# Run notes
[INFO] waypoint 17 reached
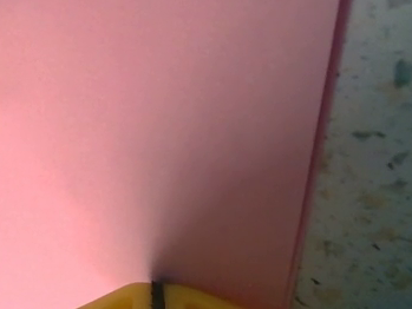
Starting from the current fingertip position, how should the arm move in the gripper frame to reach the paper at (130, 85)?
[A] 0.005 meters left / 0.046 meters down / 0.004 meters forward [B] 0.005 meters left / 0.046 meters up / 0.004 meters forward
B
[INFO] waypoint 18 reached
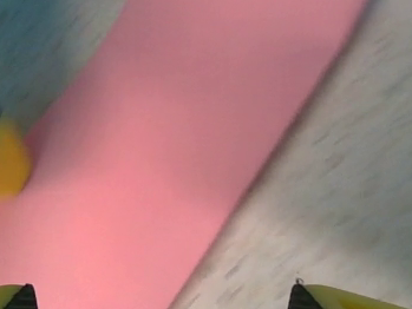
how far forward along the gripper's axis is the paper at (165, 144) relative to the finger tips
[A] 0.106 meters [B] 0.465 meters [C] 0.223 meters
A
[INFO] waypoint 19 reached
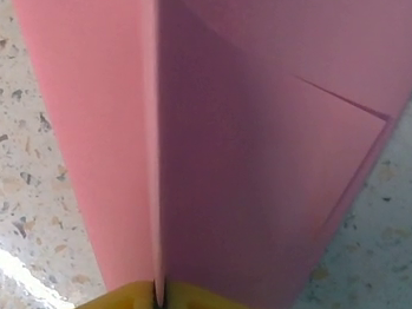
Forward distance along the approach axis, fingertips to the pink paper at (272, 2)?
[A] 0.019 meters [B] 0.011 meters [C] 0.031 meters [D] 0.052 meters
C
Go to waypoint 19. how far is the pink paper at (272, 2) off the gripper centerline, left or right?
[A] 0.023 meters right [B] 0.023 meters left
A
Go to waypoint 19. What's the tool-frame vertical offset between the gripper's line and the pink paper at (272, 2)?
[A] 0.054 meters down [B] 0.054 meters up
B
